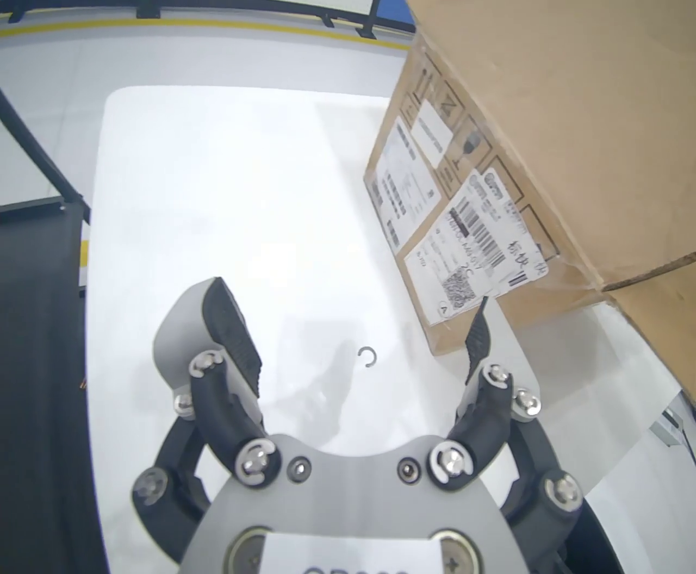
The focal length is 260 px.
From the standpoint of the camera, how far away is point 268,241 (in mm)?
264

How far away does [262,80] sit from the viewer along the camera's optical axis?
1.36 meters

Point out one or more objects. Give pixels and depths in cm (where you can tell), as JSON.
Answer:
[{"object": "box", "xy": [544, 110]}, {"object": "largest label", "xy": [478, 249], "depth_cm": 18.5}]

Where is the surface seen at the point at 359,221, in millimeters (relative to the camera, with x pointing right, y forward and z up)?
(5, 306, 77)

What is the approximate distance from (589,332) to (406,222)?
297 mm

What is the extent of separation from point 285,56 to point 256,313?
192.2 cm

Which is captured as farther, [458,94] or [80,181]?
[80,181]

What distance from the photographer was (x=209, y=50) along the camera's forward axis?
1.35 m

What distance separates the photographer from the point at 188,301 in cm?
8.7

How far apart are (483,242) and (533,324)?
62mm

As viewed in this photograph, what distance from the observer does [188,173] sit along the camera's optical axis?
27.1cm

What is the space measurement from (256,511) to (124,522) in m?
0.20

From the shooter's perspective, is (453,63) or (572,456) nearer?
(453,63)

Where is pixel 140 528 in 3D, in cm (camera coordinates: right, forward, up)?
(-14.0, 15.3, -15.8)

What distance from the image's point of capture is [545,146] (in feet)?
0.46

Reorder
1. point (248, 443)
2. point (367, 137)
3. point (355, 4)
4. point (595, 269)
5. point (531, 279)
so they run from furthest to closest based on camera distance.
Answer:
point (355, 4) → point (367, 137) → point (531, 279) → point (595, 269) → point (248, 443)

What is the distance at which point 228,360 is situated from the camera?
3.18 inches

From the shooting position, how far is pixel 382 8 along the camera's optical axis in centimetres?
176.7
